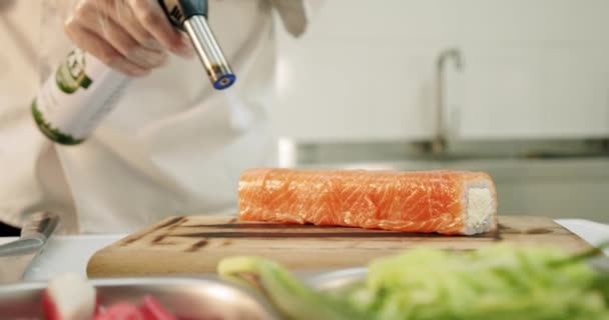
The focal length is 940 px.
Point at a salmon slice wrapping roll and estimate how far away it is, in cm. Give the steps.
Position in the image: (371, 200)
Edge pixels: (240, 194), (495, 204)
Apparent size = √((495 − 240)² + (204 − 194)²) = 255 px
Physical size ≈ 18.7 cm
Depth = focal length × physical size ÷ apparent size = 940 × 18.7 ÷ 255 = 68.9 cm
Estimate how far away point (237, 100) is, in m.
0.92
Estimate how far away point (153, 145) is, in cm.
86.4
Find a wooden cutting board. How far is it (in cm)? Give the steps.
Position in the image: (291, 244)
Edge pixels: (91, 260), (576, 236)
Apparent size = √((576 − 91)² + (260 − 236)²) = 486 px
Physical size ≈ 32.6 cm
Depth = focal length × physical size ÷ apparent size = 940 × 32.6 ÷ 486 = 63.1 cm
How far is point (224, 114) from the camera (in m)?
0.89
